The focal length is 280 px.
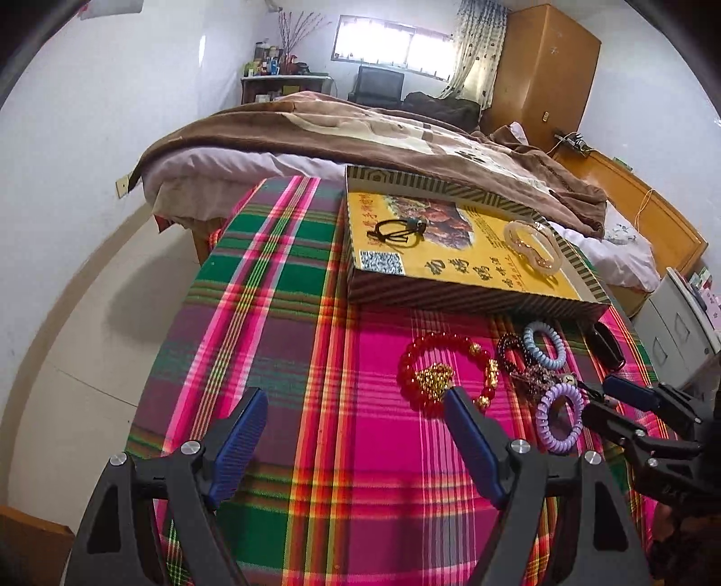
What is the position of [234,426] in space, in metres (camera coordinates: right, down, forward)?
(-0.043, 0.039, 0.085)

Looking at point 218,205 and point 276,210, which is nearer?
point 276,210

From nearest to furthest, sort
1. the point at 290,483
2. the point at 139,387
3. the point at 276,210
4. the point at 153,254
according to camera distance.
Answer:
the point at 290,483 → the point at 276,210 → the point at 139,387 → the point at 153,254

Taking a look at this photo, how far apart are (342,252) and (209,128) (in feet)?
1.939

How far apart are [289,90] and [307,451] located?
2673mm

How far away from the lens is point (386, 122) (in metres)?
0.875

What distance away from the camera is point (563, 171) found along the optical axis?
3.632 ft

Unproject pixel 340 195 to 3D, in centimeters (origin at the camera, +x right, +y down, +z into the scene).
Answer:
(-2.2, -15.7, 34.0)

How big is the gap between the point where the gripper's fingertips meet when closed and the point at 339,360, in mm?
48

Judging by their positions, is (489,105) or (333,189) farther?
(489,105)

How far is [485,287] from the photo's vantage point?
0.650 ft

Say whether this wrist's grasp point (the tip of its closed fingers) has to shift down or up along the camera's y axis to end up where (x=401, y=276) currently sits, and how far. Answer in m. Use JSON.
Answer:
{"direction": "up", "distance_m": 0.061}

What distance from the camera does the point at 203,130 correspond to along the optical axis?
48.6 cm

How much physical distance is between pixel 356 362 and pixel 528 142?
2.289 m

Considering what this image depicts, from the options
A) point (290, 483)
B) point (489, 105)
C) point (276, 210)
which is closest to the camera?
point (290, 483)

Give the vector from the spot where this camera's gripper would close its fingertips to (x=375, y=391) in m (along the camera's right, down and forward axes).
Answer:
(0.011, 0.012, 0.035)

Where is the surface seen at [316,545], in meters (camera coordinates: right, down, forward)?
(-0.020, 0.112, 0.100)

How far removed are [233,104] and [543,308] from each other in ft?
8.175

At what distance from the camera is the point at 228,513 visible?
0.334 ft

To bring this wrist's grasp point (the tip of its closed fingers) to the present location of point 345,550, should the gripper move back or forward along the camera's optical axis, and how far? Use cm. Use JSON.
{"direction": "back", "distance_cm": 3.0}

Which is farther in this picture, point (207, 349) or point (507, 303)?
point (507, 303)

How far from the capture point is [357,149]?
63.1 centimetres

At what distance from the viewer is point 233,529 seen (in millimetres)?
97

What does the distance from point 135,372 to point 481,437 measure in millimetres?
882

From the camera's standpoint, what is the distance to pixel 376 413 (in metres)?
0.156

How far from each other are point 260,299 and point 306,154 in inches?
19.48

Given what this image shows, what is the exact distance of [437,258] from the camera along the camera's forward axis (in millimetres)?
267
